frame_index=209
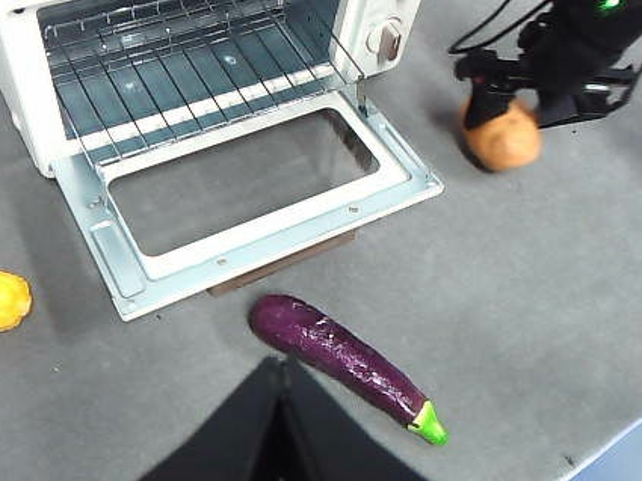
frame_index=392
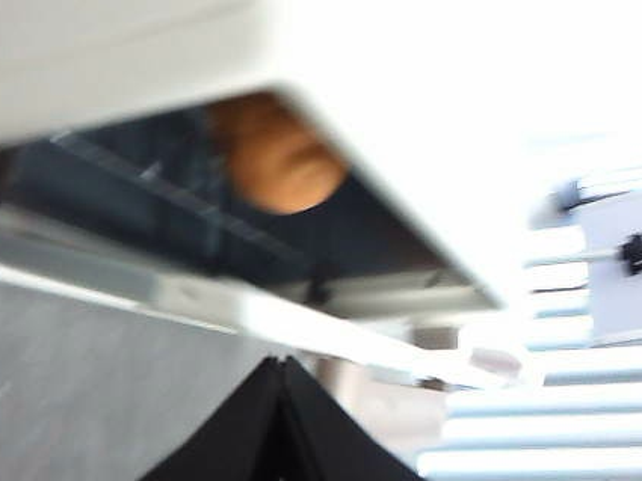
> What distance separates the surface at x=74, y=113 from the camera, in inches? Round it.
5 inches
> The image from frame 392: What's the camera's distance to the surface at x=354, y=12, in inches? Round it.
6 inches
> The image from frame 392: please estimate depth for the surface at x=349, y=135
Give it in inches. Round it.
6 inches
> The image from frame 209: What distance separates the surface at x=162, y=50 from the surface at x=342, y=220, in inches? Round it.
10 inches
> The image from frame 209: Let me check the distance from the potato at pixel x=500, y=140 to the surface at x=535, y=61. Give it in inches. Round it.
3 inches
